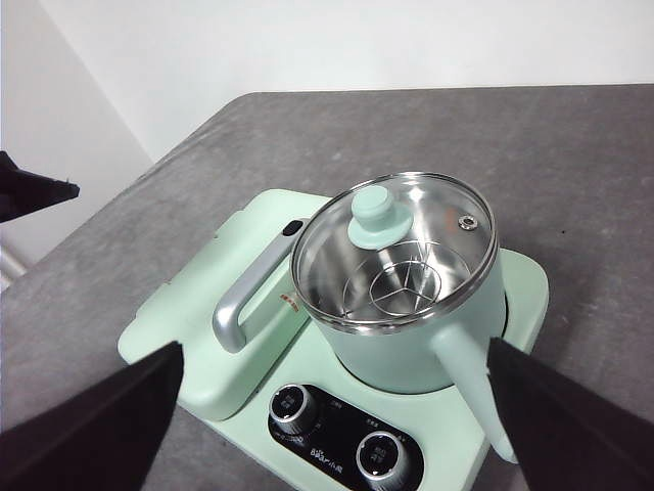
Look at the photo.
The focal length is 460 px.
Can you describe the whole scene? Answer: A mint green cooking appliance with two control knobs sits on a dark grey surface, with white walls behind it. A matching pot with a clear lid and a long handle stands on one side, next to a mint green section with a silver handle. Dark gripper parts show at the edges of the view.
Estimate how far from the lens the lid at column 393, row 247 is. [inches] Digits only. Answer: 13.7
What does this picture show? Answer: It shows a mint green electric cooking appliance with a glass-lidded pot on it, sitting on a dark grey surface.
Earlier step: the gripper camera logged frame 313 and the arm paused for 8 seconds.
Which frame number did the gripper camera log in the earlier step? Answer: Frame 313
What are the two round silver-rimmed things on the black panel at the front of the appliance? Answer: They are control knobs.
